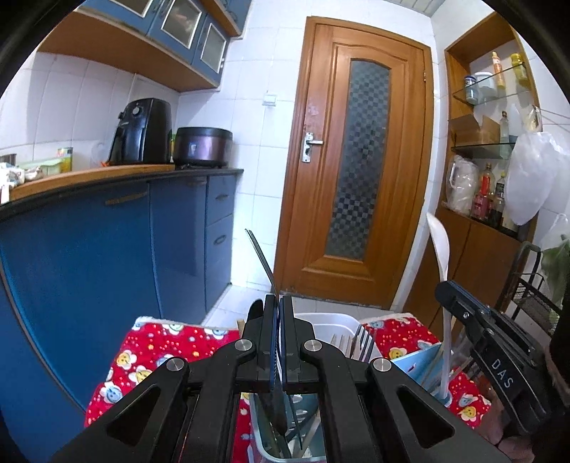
Any idea how far pixel <319, 112> is from pixel <117, 290>? Report lengths in centimeters. Round it. Tell me briefly. Answer: 126 cm
In the actual world, pixel <133, 305> is how far from pixel <280, 139>? Report lengths in centimeters. Round it. Answer in a sentence. Answer: The distance is about 111 cm.
How far back from the lens is pixel <228, 357>? Report lengths in centimeters. Round it. Tell me briefly. Answer: 7 cm from the camera.
